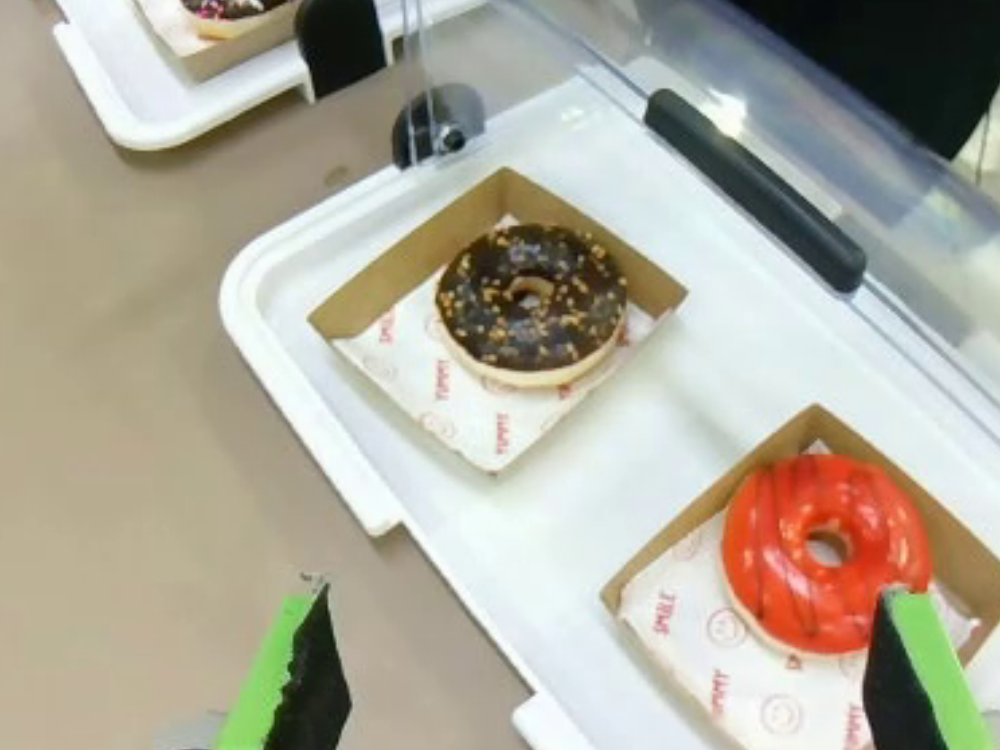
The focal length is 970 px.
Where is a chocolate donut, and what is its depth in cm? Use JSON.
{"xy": [533, 297], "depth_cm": 47.9}
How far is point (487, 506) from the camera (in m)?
0.442
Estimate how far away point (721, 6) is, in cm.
39.3
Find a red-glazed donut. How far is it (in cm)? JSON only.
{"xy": [813, 606], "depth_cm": 38.6}
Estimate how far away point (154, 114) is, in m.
0.570
